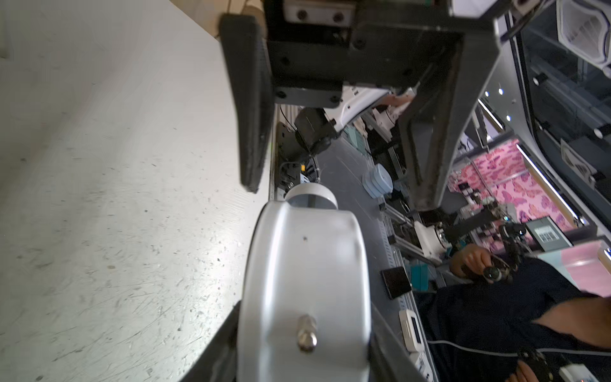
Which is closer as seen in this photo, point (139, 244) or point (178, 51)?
point (139, 244)

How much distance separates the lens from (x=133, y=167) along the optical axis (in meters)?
0.28

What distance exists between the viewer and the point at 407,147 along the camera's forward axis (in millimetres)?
131

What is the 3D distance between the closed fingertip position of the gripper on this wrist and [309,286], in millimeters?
32

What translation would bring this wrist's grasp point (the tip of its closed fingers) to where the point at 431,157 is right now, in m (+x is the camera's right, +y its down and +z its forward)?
(0.065, -0.066, 0.013)

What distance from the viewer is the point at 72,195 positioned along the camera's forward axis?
228 millimetres

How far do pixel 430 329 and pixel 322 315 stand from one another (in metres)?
0.99

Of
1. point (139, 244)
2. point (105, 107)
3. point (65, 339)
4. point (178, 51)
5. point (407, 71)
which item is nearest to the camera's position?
point (407, 71)

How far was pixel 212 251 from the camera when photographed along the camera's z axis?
1.008 ft

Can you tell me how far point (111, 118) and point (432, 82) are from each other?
37.4 centimetres

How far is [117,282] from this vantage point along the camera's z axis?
0.22 meters

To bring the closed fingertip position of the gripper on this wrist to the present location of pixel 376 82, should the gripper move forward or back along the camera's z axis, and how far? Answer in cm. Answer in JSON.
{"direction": "forward", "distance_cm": 4.1}

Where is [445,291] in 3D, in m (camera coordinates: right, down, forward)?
(0.596, 0.395, 0.895)

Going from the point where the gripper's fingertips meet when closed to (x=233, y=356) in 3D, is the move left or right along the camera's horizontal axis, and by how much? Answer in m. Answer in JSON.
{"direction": "left", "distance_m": 0.023}

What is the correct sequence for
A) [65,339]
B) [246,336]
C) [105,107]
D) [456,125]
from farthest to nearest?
1. [105,107]
2. [65,339]
3. [456,125]
4. [246,336]

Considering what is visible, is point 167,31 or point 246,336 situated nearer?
point 246,336

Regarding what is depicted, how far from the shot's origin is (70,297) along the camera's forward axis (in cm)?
19.7

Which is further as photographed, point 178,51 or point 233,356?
point 178,51

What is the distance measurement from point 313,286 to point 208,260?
0.893 ft

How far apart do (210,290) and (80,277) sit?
0.13 meters

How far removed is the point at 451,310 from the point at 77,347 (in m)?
1.02

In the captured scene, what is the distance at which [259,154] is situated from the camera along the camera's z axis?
11.1cm

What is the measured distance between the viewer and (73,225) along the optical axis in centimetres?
21.9

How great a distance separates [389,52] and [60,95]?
1.223ft

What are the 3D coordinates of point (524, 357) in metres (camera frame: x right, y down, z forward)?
(0.608, 0.430, 0.586)

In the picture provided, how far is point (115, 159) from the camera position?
27.1cm

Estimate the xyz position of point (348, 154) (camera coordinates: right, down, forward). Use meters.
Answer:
(0.169, -0.131, 0.821)
